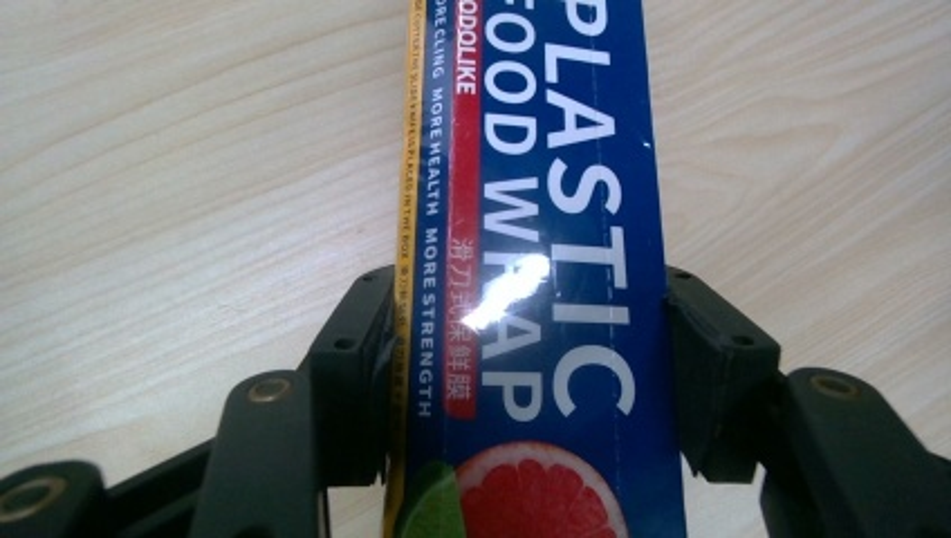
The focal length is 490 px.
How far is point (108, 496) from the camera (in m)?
0.06
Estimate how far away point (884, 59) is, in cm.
23.9
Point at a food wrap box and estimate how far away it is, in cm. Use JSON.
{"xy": [537, 453], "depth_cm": 8.0}
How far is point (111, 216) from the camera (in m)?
0.18
